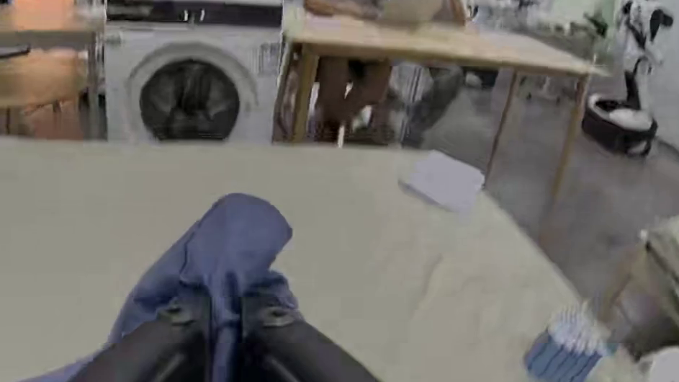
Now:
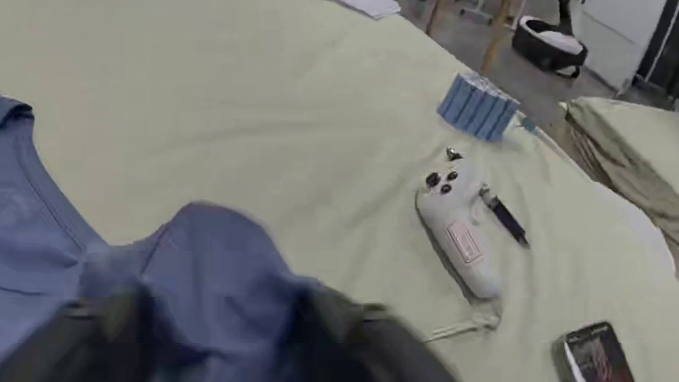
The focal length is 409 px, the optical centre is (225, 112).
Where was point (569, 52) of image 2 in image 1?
[640, 129]
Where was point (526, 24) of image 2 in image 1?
[595, 105]
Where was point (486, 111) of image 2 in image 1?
[571, 363]
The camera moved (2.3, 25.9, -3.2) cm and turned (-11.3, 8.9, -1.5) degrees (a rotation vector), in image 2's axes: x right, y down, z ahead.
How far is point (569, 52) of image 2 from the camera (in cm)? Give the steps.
In image 1: (640, 129)
Lens distortion: too large to triangulate
Depth ~ 267.5 cm
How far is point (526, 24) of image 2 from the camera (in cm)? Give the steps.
In image 1: (595, 105)
Lens distortion: too large to triangulate
Depth ~ 300.8 cm
